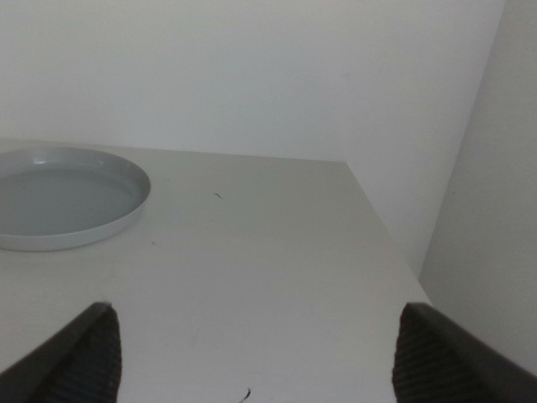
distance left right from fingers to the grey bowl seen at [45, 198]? left: 0.195 m
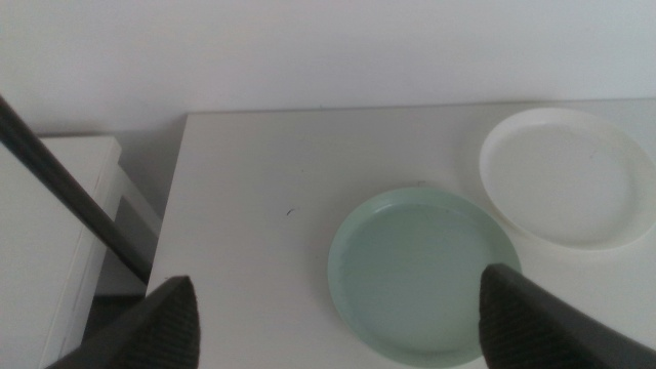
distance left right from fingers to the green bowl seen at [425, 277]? right: 0.094 m
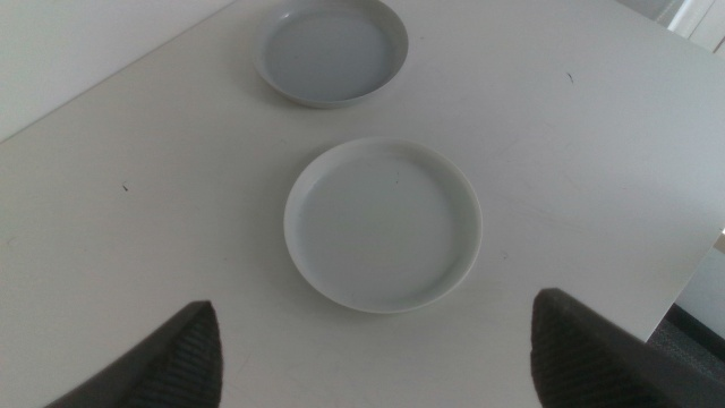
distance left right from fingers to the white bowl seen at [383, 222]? right: 0.018 m
